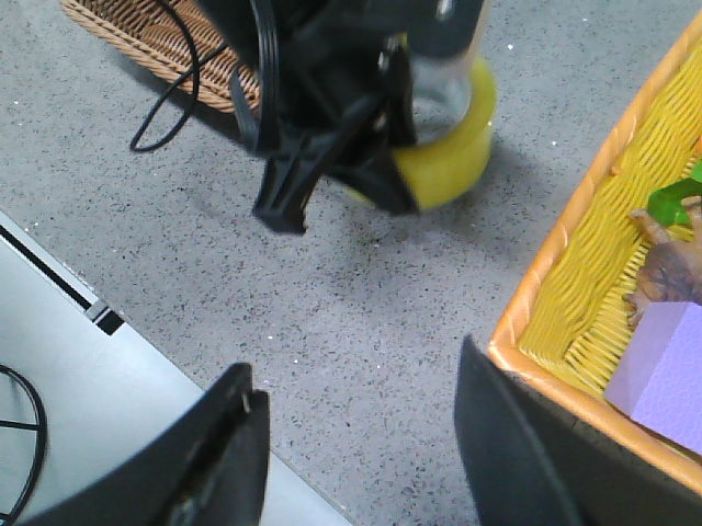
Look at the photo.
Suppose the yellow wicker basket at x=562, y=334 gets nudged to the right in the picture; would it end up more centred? No
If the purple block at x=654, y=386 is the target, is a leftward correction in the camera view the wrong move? Yes
